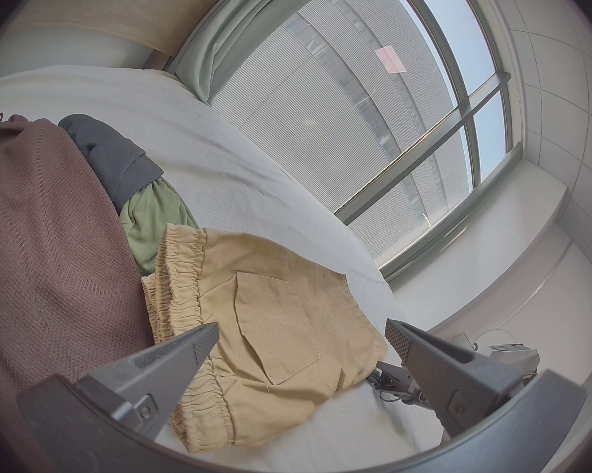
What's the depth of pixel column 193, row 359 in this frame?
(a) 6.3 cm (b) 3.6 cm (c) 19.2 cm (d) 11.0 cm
a
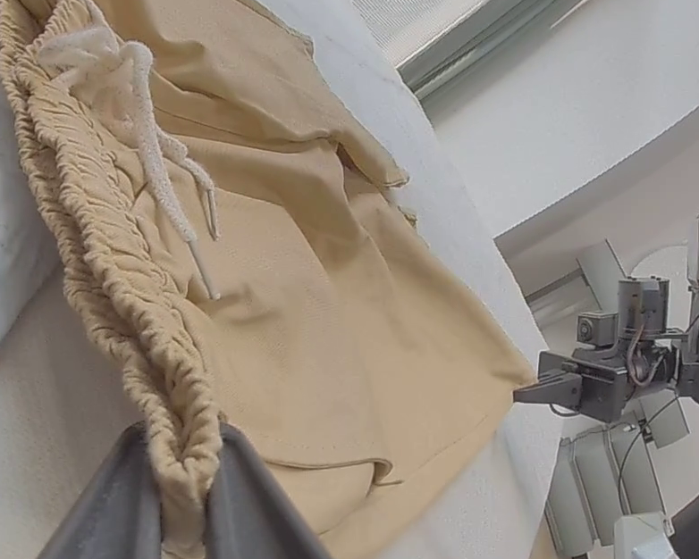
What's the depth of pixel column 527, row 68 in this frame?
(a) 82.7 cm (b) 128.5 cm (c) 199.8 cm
c
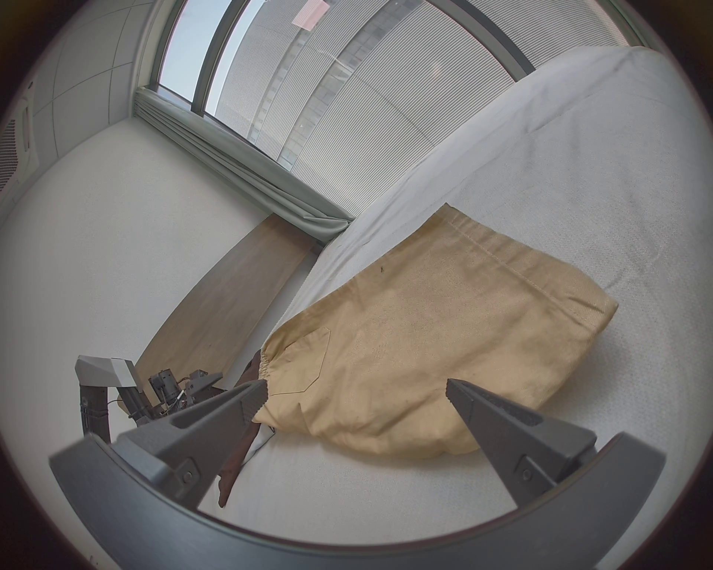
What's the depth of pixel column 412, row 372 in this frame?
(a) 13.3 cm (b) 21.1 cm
a
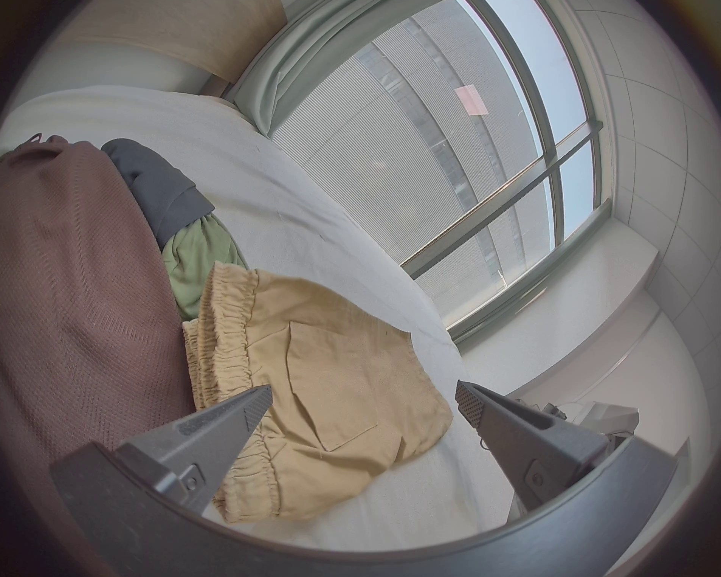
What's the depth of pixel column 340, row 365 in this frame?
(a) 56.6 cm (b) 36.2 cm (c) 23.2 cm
c
